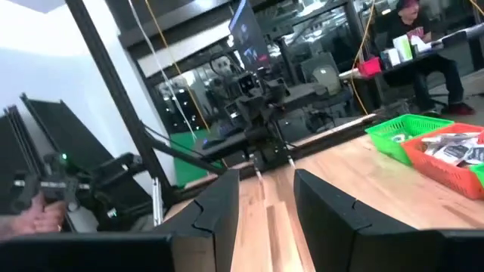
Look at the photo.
What distance is the orange basket at (457, 177) from the robot's fingertips in cm? A rough figure will do. Spell it out. -> Thirty-eight centimetres.
